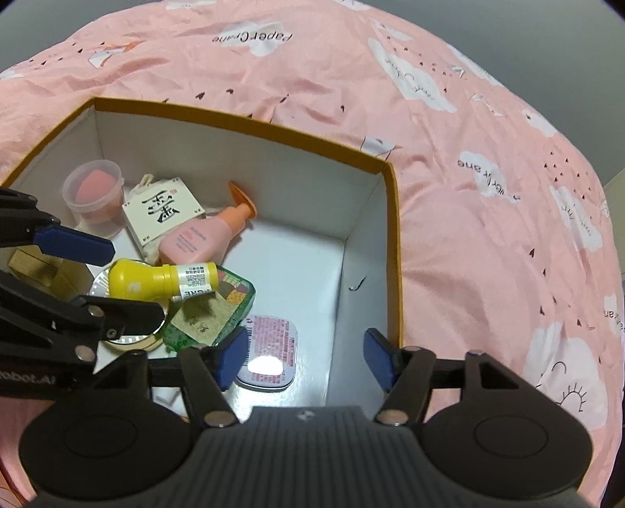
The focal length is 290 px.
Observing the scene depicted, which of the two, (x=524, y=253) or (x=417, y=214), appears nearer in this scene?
(x=417, y=214)

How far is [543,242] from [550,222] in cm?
9.9

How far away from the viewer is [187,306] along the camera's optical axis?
0.207m

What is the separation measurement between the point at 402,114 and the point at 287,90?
0.200 metres

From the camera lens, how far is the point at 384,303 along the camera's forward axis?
0.582ft

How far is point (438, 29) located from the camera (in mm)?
1278

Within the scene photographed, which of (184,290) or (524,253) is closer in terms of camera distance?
(184,290)

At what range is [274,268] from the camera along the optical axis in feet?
0.917

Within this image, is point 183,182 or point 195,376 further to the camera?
point 183,182

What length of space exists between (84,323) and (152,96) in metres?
0.341

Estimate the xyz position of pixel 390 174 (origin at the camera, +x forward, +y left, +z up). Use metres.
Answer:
(0.225, -0.062, 0.064)

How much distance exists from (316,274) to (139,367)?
0.223 meters

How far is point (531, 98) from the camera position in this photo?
1276mm

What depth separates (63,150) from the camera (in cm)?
18.5

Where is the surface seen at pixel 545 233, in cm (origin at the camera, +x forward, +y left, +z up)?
(44.1, -45.3, 4.4)

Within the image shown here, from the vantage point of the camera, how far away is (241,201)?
284 mm

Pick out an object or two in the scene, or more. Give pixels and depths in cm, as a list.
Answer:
- pink-labelled tin (270, 350): 22.1 cm
- bedspread (469, 164): 46.6 cm
- bottle (154, 280): 17.4 cm
- orange-rimmed box (394, 250): 18.2 cm

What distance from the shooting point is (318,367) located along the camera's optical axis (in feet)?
0.786
